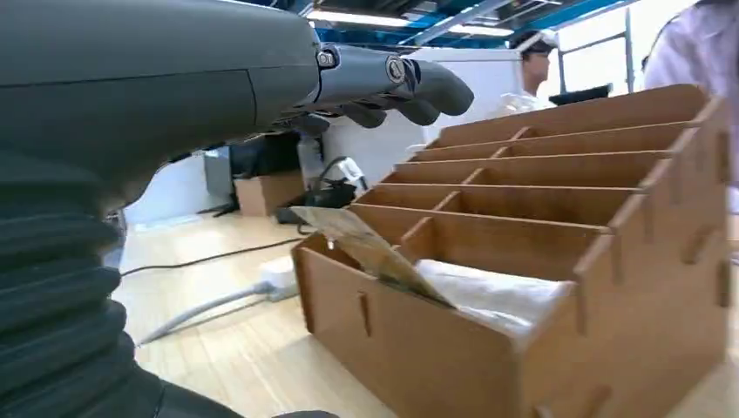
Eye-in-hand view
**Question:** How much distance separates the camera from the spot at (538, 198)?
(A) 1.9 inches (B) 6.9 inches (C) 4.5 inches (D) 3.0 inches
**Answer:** (B)

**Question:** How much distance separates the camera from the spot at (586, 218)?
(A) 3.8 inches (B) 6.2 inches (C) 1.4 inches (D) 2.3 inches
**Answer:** (B)

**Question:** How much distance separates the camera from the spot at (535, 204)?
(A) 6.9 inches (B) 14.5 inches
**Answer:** (A)

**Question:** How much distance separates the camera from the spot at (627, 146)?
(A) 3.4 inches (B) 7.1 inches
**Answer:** (B)

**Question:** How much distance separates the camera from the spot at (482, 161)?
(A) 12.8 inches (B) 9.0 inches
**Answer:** (B)

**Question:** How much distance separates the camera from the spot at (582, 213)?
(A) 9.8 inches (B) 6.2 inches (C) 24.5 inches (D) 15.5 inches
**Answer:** (B)

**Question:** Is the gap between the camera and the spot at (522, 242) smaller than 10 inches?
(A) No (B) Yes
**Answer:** (B)

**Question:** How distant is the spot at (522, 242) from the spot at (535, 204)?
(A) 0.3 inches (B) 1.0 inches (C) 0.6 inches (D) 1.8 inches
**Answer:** (B)

